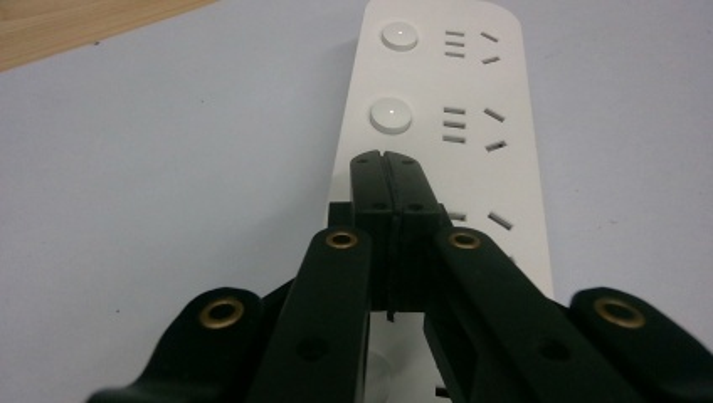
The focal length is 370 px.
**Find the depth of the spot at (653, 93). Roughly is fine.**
18 cm.

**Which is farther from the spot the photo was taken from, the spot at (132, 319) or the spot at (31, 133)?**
The spot at (31, 133).

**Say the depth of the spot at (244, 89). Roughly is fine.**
17 cm.

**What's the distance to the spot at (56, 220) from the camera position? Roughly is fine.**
14 cm.

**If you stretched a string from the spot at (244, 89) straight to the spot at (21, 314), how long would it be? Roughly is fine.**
12 cm.

